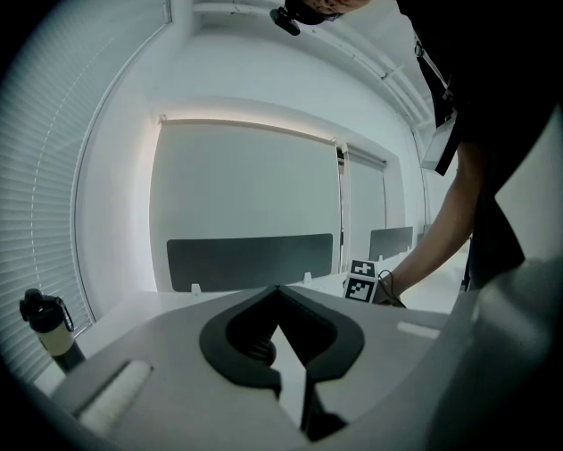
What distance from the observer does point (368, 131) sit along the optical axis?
0.940 metres

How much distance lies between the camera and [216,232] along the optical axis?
27.53 inches

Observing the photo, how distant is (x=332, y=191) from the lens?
3.153 feet

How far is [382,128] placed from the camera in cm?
104.0

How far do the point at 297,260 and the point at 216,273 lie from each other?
386mm

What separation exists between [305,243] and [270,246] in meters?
0.179

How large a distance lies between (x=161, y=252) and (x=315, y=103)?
1375 millimetres

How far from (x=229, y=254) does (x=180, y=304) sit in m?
0.300

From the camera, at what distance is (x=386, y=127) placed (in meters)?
1.080

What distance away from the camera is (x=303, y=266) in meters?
0.674

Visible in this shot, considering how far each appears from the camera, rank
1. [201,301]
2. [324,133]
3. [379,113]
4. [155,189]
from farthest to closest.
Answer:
1. [379,113]
2. [324,133]
3. [155,189]
4. [201,301]

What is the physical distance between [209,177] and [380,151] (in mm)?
1545

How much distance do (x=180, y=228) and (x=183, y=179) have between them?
0.273 m

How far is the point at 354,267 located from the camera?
27.2 centimetres

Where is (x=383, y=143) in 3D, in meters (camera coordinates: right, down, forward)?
(1.001, -0.801, 1.017)

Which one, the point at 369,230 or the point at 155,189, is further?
the point at 369,230

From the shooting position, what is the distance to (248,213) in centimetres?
75.8

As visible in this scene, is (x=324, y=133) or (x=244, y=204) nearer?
(x=244, y=204)

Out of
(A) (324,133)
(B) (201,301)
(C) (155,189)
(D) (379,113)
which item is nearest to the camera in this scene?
(B) (201,301)

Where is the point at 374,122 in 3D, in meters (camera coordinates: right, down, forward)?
(0.927, -1.016, 0.988)

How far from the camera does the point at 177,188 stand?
615 millimetres

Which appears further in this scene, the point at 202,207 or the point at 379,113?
the point at 379,113

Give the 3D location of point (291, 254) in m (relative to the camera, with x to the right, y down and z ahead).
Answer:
(0.048, 0.144, 0.646)
